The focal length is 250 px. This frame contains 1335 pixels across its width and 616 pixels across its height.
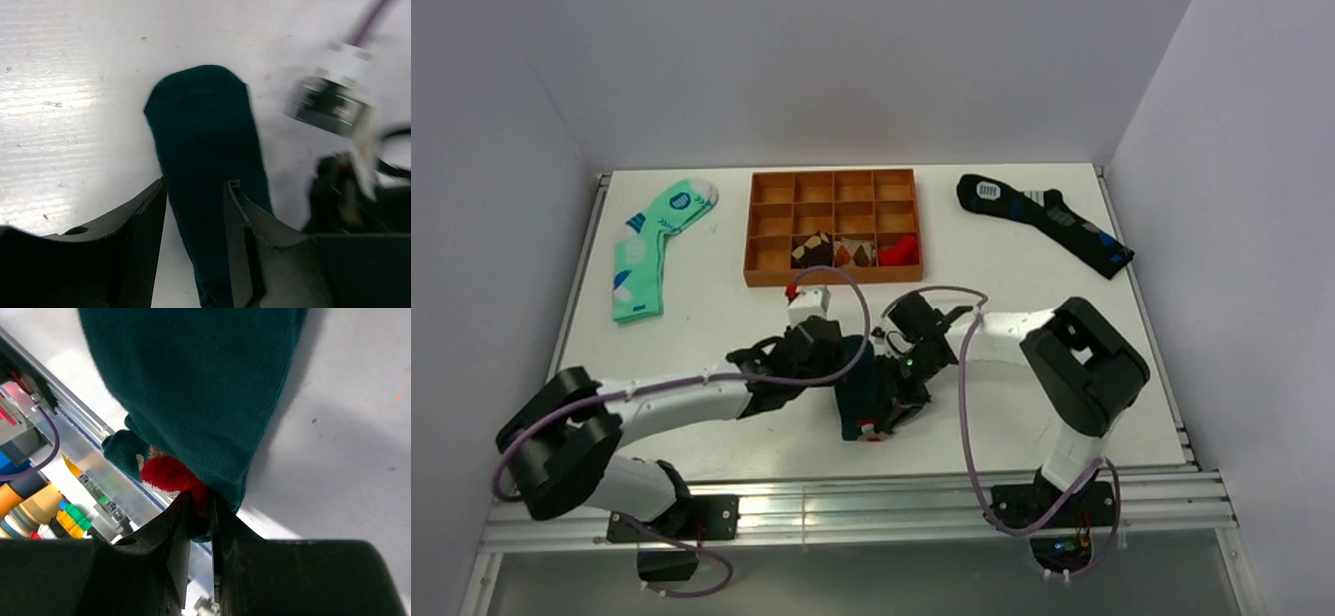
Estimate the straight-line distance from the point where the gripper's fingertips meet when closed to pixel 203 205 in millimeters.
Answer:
58

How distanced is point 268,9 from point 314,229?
6.74 inches

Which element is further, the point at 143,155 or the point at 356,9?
the point at 356,9

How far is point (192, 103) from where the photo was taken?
0.189m

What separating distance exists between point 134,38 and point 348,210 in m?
0.171

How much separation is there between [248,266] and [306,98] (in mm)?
106

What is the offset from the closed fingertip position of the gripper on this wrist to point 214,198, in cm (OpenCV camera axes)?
(1.4, 1.7, 5.5)

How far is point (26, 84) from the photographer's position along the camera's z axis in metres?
0.157

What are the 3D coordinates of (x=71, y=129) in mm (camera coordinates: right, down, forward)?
(-89, -18, 168)

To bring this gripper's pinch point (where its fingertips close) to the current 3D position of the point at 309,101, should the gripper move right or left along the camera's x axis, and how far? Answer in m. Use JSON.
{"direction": "right", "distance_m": 0.065}

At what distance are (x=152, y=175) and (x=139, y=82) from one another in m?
0.068

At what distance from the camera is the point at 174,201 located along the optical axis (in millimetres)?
195

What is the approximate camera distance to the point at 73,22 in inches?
6.33

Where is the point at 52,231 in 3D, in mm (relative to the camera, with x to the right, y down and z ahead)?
(-105, 52, 172)

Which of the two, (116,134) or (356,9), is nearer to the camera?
(116,134)

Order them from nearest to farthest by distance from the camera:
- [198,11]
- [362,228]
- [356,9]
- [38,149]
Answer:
[362,228] → [38,149] → [198,11] → [356,9]

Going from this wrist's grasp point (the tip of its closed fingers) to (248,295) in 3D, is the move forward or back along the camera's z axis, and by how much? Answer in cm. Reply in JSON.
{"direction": "back", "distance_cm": 7.7}

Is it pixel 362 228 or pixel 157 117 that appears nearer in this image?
pixel 362 228

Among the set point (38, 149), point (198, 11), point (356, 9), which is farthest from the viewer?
point (356, 9)

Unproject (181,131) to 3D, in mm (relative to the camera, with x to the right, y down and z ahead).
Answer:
(-17, -18, 190)

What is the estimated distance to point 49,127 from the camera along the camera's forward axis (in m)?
0.164

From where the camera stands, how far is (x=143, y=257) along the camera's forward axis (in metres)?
0.096

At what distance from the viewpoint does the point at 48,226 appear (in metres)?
0.171

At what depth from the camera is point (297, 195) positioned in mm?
233

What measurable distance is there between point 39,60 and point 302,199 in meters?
0.234

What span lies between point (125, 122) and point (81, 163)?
0.135 feet

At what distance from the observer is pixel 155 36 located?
0.582 feet
